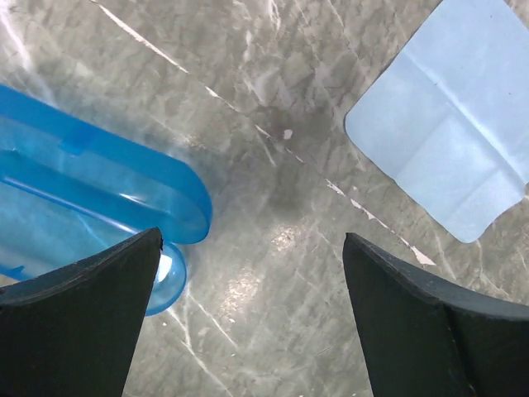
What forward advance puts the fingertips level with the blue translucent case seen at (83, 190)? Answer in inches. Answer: 2.3 in
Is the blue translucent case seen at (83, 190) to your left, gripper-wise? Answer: yes
